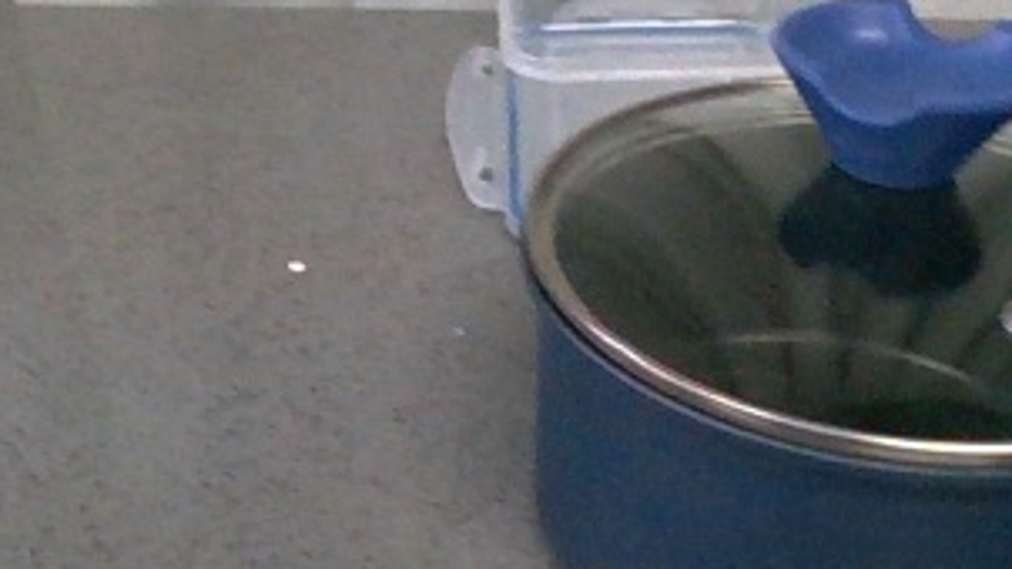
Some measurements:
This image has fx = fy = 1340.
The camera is 25.0 centimeters above the counter.
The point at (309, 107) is 0.0 centimeters above the counter.
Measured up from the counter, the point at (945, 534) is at 6.9 centimeters.
